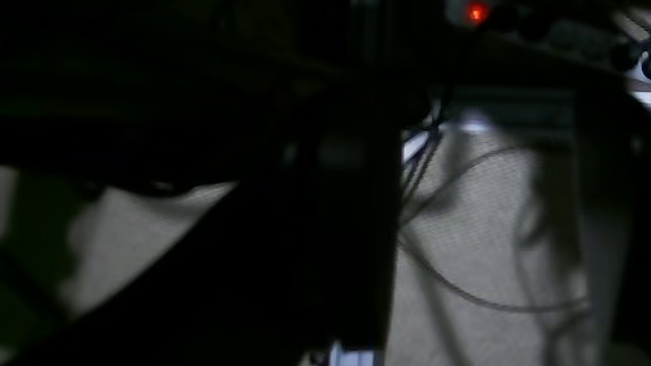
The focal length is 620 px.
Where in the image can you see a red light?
[478,14]

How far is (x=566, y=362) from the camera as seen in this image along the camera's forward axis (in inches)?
33.01

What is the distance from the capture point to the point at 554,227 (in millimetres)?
817

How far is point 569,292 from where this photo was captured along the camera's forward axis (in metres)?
0.824

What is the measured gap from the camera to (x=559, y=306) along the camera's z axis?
2.719ft

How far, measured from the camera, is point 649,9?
1.934ft
